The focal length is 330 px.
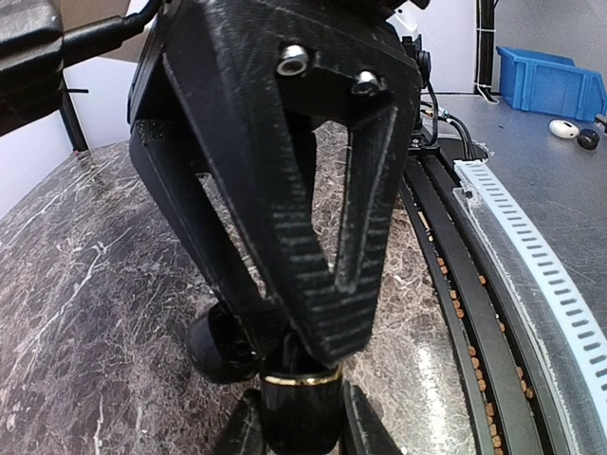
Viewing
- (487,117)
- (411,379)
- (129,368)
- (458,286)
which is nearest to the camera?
(411,379)

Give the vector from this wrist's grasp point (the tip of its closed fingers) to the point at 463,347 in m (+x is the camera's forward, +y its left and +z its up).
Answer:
(0.094, -0.109, -0.024)

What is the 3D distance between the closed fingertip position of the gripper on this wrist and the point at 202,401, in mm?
121

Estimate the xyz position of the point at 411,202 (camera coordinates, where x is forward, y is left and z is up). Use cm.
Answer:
(32.3, -12.0, 2.8)

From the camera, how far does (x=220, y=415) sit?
17.3 centimetres

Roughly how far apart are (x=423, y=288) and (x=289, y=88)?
207 millimetres

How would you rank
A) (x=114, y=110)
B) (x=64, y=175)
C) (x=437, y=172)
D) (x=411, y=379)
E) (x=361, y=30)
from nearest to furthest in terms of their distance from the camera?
(x=361, y=30) → (x=411, y=379) → (x=437, y=172) → (x=64, y=175) → (x=114, y=110)

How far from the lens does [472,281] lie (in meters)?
0.228

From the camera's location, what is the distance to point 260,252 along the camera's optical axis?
0.061 meters

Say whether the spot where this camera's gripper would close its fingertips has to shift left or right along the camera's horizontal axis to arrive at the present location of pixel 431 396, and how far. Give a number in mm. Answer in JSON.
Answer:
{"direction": "right", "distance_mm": 78}

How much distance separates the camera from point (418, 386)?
17.1 centimetres

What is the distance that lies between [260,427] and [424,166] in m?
0.379

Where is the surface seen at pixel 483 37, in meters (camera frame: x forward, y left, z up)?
(0.530, -0.399, 0.407)

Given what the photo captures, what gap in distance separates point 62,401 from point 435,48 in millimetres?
810

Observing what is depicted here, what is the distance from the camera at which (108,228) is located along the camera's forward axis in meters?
0.361

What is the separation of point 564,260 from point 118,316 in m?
0.396

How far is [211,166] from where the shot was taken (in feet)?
0.200

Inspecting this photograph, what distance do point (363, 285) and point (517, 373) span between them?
0.574ft

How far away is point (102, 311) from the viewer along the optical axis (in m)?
0.251

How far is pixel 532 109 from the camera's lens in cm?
50.5

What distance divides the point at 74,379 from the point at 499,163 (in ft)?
1.673

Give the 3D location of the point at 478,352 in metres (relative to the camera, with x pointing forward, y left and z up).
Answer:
(0.183, -0.122, -0.082)

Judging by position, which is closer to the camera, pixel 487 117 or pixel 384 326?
pixel 384 326

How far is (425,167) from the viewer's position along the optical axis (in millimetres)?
379

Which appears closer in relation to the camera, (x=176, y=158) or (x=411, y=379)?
(x=176, y=158)

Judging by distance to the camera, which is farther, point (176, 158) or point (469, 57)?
point (469, 57)

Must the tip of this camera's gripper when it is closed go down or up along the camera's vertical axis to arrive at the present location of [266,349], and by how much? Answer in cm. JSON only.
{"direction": "up", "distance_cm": 2.1}
